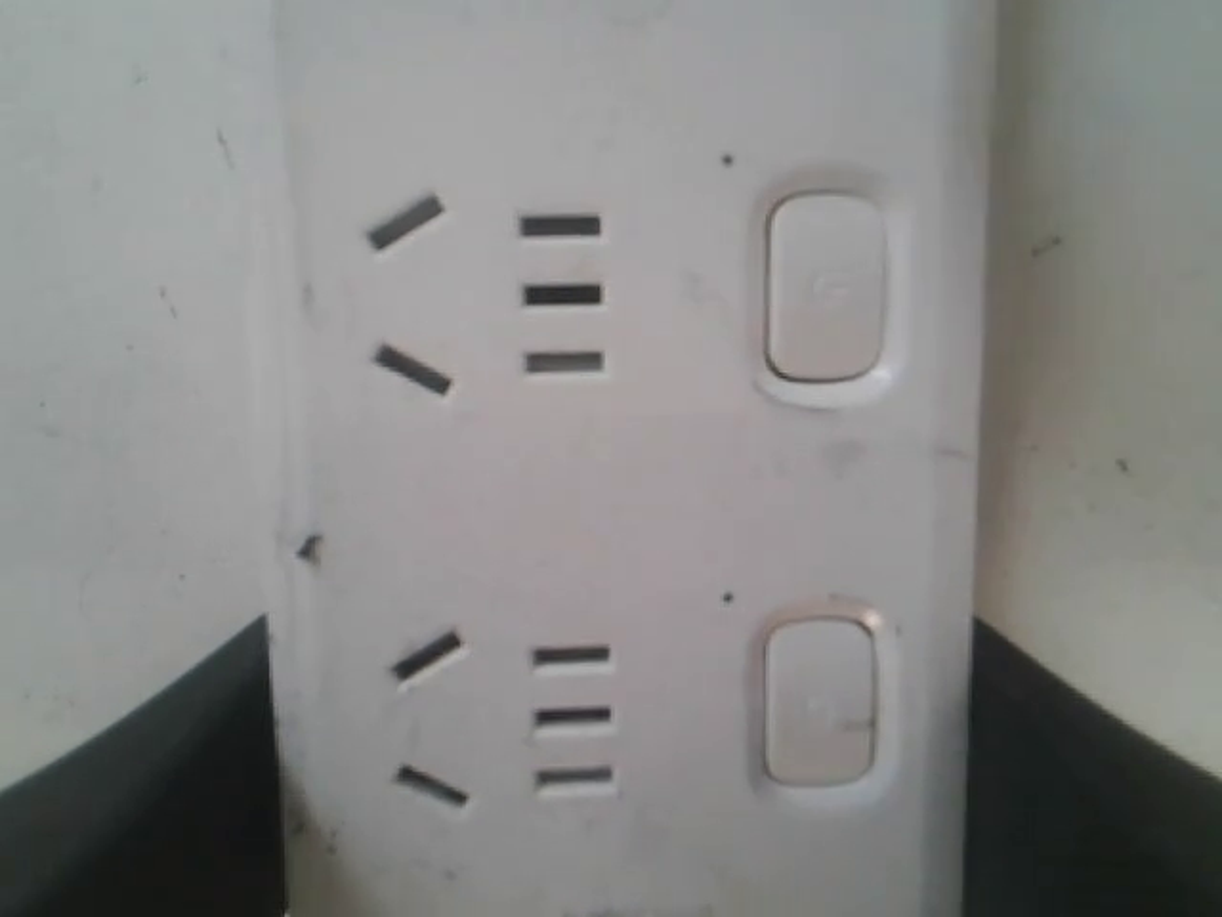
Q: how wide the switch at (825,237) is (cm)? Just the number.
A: 1.0
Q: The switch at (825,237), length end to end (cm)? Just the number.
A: 1.6
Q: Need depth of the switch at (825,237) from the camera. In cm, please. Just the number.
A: 8.1
